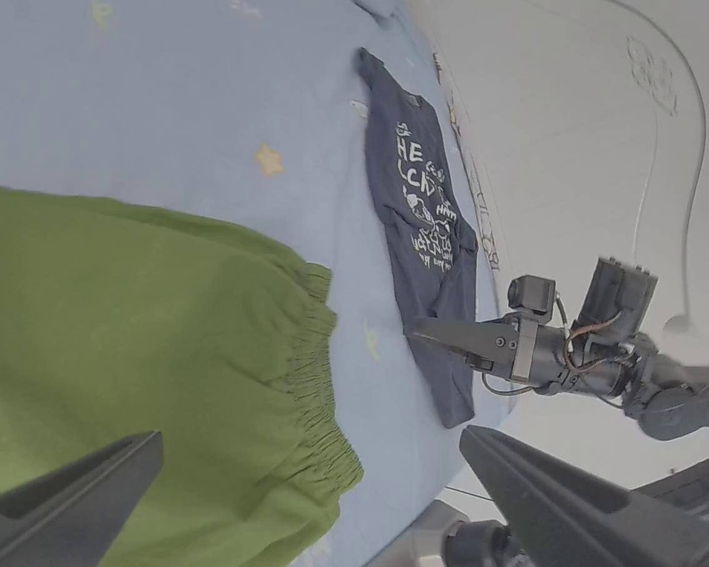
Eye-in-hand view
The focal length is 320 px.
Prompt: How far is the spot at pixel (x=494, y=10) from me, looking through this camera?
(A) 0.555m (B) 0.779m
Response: (B)

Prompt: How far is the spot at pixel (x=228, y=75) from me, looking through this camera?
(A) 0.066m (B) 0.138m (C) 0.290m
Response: (C)

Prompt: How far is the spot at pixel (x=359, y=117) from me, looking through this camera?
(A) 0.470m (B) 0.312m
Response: (A)

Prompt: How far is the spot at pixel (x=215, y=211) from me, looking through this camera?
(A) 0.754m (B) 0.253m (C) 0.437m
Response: (B)

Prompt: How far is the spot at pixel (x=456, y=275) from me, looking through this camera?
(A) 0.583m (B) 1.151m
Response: (A)

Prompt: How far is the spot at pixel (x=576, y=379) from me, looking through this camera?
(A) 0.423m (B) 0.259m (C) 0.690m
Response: (B)

